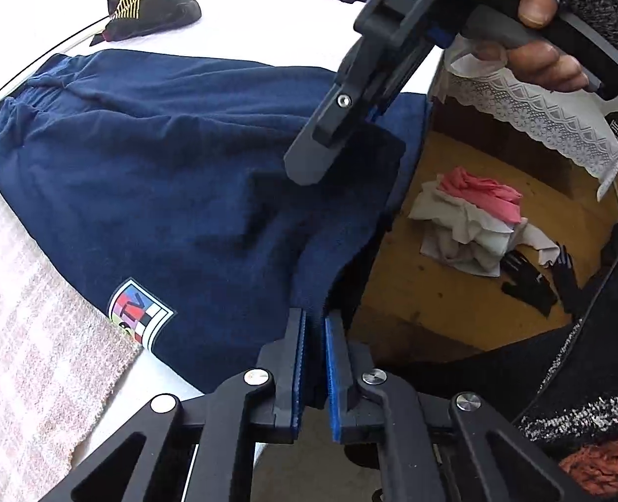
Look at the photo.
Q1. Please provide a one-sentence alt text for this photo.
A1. A gripper holds the edge of a navy garment laid on a white surface, while a second gripping tool is held by hand above it.

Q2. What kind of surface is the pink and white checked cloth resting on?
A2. It is resting on a white surface.

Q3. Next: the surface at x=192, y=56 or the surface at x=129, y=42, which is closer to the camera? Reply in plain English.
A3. Of the surface at x=192, y=56 and the surface at x=129, y=42, the shallower in depth is the surface at x=192, y=56.

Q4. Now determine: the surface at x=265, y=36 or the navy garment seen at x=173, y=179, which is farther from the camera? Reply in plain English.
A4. As for the surface at x=265, y=36 and the navy garment seen at x=173, y=179, the farther away is the surface at x=265, y=36.

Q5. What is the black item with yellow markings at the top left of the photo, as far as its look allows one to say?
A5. A black fabric item with yellow lines

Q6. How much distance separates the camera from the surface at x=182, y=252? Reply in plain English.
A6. The distance from the camera to the surface at x=182, y=252 comes out to 0.136 metres.

